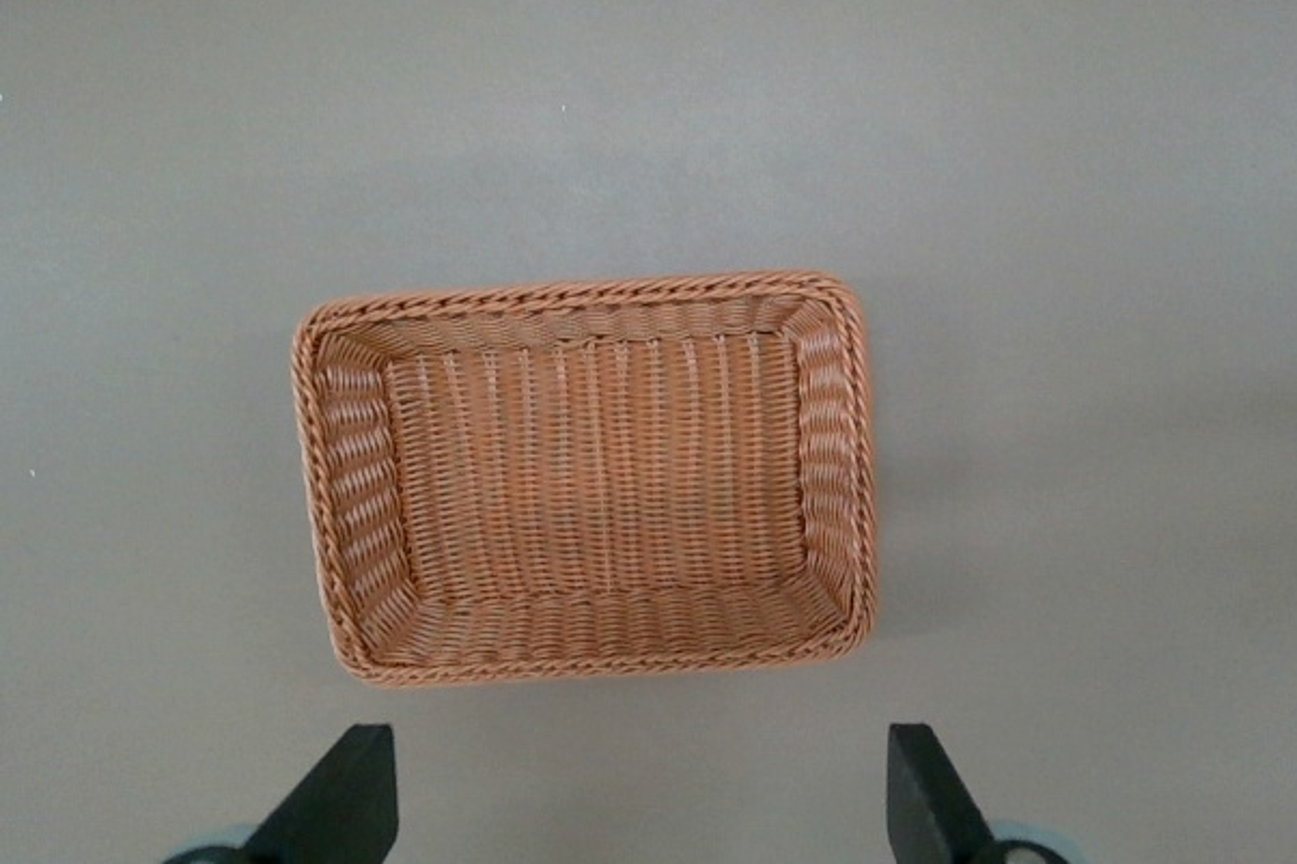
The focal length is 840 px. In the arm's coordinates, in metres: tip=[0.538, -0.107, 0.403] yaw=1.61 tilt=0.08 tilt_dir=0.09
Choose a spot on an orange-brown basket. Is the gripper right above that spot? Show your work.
Orange-brown basket: pixel (572, 477)
Spot straight below the gripper: (678, 421)
Gap right in the picture ≈ -0.072 m
Gap up in the picture ≈ -0.036 m
Picture right, in the arm's axes = (cos(yaw), sin(yaw)) = (cos(1.61), sin(1.61)) = (-0.039, 0.999)
Picture up, in the arm's axes = (-sin(yaw), cos(yaw)) = (-0.999, -0.039)
Move = gap right × picture right + gap up × picture up = -0.072 × (-0.039, 0.999) + (-0.036) × (-0.999, -0.039) = (0.039, -0.071) m
Goal = tip + move = (0.538, -0.107) + (0.039, -0.071) = (0.577, -0.178) m
Distance to move = √(0.039² + (-0.071)²) = 0.081 m
Lined up (within 0.02 m)? 0.081 ≥ 0.02, so no
